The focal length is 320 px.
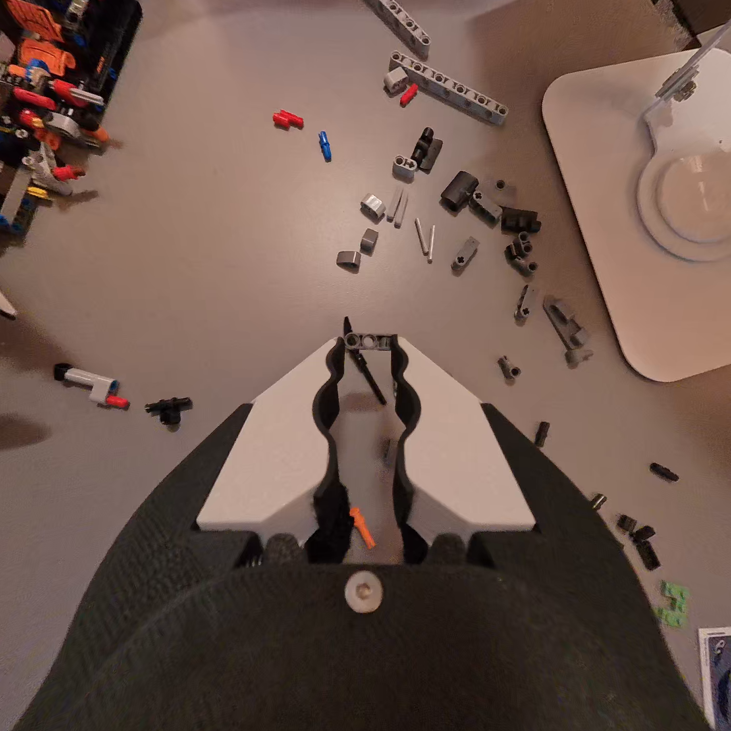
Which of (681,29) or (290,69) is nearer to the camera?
(290,69)

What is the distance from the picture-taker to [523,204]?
22.1 cm

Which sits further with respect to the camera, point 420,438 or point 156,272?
point 156,272

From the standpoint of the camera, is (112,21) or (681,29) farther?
(681,29)

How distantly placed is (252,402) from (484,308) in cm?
16.9

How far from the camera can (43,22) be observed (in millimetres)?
181

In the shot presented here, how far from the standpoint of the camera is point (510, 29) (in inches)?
9.26

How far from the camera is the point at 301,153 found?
21.4 cm

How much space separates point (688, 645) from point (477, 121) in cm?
36.8

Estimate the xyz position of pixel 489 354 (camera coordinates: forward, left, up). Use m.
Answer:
(0.208, -0.081, 0.007)

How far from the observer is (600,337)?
0.703 feet

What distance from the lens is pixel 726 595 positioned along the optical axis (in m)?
0.20

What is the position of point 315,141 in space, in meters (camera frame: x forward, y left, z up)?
(0.216, 0.033, 0.149)

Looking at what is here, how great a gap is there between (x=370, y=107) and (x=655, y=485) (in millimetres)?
315

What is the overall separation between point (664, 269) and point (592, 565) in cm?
25.3

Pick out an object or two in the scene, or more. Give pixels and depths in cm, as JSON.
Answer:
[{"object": "partly built model", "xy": [36, 93], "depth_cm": 18.0}, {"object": "orange pin", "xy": [362, 526], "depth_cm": 18.5}]

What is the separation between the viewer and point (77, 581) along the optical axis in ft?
0.58

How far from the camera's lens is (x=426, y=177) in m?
0.22
